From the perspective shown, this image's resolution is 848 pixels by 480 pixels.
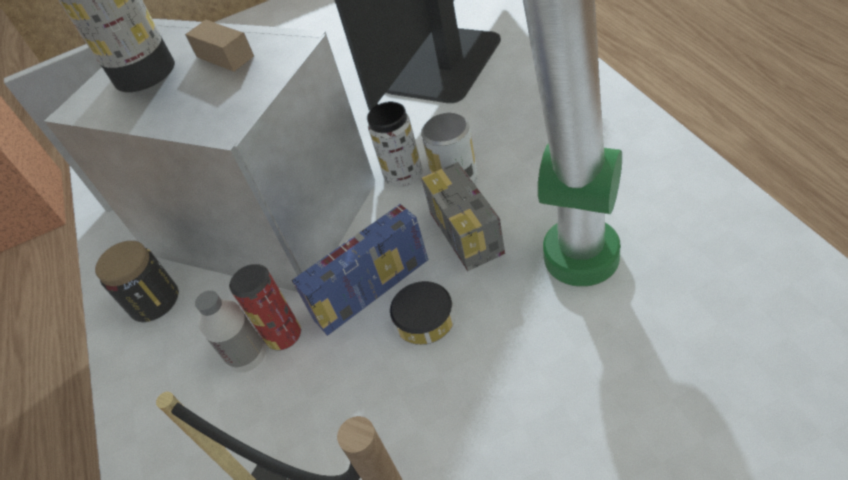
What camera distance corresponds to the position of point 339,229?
1.031 m

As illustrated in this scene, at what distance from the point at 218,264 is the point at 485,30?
0.698 meters

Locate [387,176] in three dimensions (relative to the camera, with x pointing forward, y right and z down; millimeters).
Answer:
(1082, -59, -102)

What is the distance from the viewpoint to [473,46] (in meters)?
1.301

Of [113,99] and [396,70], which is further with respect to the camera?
[396,70]

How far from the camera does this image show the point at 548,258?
906mm

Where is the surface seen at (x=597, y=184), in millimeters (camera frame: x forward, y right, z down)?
(774, 200, -64)

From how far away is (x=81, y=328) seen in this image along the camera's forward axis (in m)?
2.073

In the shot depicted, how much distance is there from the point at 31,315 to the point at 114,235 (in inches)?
49.62

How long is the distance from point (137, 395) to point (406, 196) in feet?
1.605

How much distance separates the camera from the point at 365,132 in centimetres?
120.6

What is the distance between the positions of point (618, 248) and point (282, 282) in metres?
0.479

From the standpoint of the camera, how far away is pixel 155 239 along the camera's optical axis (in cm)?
104.3

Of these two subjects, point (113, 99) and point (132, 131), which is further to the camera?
point (113, 99)

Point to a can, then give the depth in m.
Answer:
(449, 143), 0.982 m

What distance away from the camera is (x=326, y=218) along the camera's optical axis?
990 millimetres

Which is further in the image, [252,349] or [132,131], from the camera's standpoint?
[252,349]

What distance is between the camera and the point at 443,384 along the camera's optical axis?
848 mm
